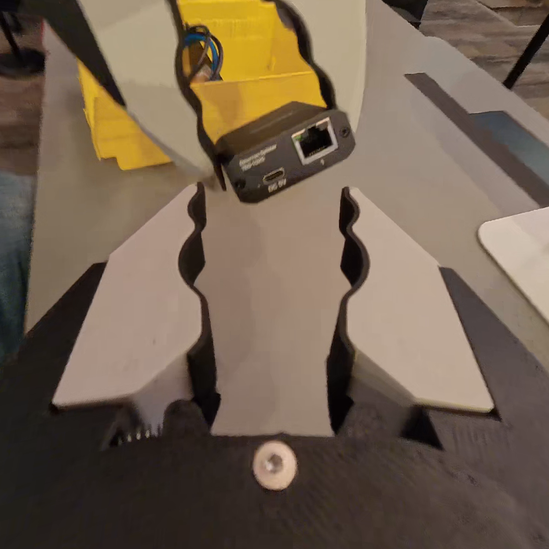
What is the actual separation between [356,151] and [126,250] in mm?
428

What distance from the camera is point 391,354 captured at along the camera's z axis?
7.3 cm

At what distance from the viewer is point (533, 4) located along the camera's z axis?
9.414ft

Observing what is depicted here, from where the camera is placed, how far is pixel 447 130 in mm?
511

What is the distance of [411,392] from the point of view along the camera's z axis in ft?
0.219

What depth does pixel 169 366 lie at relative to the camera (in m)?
0.070

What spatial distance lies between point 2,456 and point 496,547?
6.9 cm

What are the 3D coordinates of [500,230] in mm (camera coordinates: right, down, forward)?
(264, -56, 409)

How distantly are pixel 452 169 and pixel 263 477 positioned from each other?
50.9 centimetres

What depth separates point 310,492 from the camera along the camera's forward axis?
0.052 metres

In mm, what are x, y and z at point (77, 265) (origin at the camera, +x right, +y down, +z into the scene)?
(-181, -13, 329)

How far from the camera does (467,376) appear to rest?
0.069 meters

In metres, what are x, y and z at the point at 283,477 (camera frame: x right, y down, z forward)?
(0.001, 0.028, 0.056)

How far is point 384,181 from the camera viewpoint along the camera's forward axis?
1.428 ft

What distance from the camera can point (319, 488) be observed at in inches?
2.07
